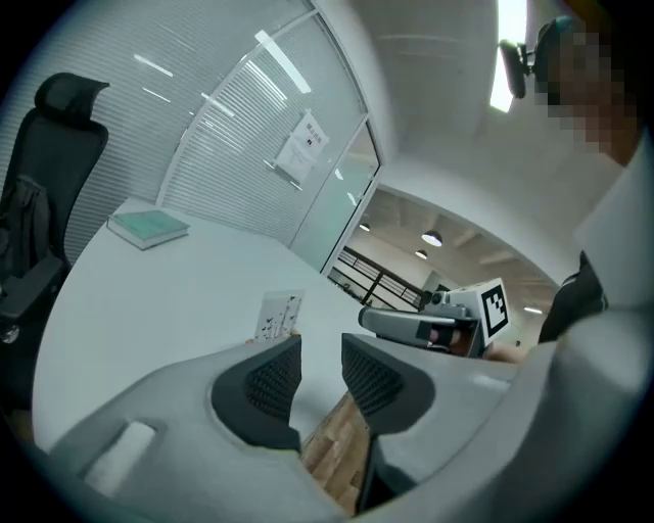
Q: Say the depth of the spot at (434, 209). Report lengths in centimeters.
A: about 196.8 centimeters
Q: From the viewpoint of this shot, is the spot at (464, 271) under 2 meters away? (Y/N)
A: N
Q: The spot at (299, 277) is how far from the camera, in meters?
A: about 0.750 meters
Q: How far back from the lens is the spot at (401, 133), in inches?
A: about 77.2 inches
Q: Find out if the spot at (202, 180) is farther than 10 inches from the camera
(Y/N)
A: Y
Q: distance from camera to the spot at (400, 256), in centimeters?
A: about 463.8 centimeters
